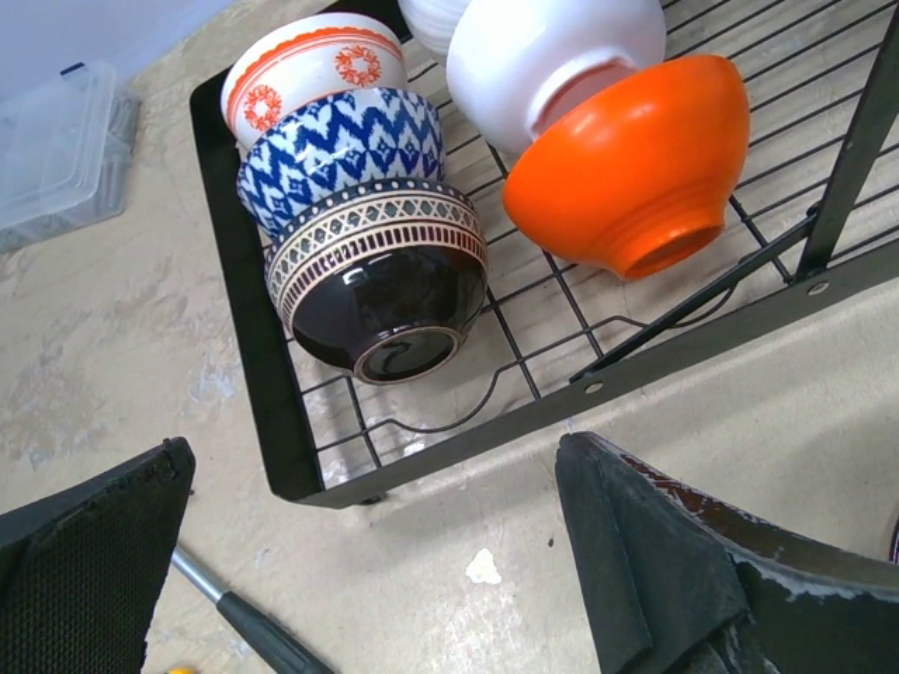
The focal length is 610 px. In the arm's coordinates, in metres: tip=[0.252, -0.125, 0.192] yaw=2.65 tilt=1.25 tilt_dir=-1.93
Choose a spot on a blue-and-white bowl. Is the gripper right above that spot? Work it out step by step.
Blue-and-white bowl: at (360, 136)
Where the gripper would land: (532, 520)
Gap right in the picture ≈ -0.044 m
Gap up in the picture ≈ 0.160 m
Picture right, in the arm's axes = (cos(yaw), sin(yaw)) = (cos(2.65), sin(2.65)) = (-0.882, 0.472)
Picture up, in the arm's axes = (-sin(yaw), cos(yaw)) = (-0.472, -0.882)
Move = gap right × picture right + gap up × picture up = -0.044 × (-0.882, 0.472) + 0.160 × (-0.472, -0.882) = (-0.037, -0.162) m
Target = tip + move = (0.252, -0.125) + (-0.037, -0.162) = (0.215, -0.287) m
Length of the move = √((-0.037)² + (-0.162)²) = 0.166 m
Lined up (within 0.02 m)? 0.166 ≥ 0.02, so no
